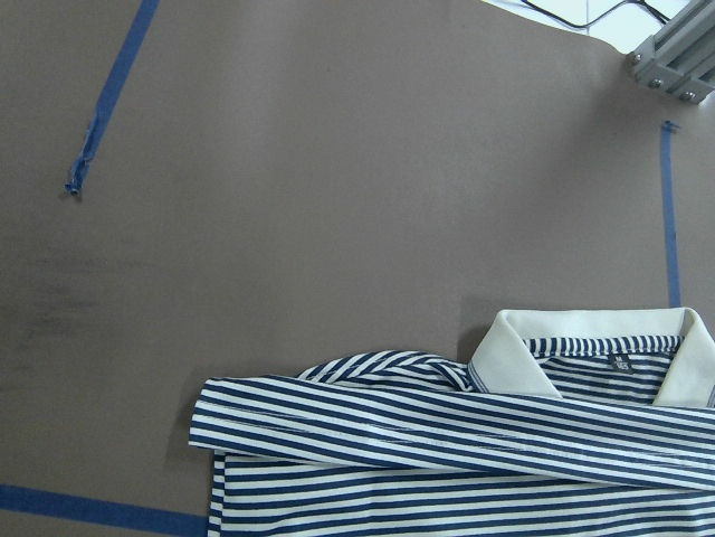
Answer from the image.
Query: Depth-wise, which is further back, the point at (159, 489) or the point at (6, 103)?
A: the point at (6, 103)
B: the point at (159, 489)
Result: A
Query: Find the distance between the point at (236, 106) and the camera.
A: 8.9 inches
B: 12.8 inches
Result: B
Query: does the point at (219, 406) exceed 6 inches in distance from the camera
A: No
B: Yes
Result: B
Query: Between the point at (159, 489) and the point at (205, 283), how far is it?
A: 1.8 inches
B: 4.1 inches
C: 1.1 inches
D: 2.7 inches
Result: B
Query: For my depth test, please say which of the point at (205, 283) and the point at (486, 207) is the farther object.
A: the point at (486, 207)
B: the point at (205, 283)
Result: A
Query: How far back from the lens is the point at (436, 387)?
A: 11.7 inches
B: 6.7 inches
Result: A
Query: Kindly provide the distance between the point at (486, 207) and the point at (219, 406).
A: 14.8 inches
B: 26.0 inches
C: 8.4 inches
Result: C
